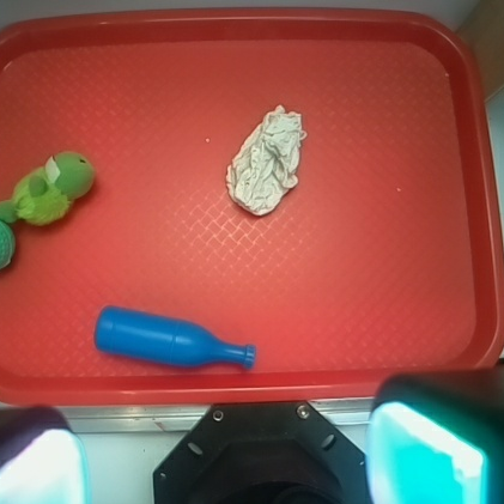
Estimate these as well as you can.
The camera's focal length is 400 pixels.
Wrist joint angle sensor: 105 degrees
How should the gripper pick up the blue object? Grip across its narrow width
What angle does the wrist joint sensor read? 105 degrees
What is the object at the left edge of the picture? It is a green stuffed or knitted toy animal.
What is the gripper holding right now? Nothing
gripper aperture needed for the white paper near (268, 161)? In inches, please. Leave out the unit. 2.1
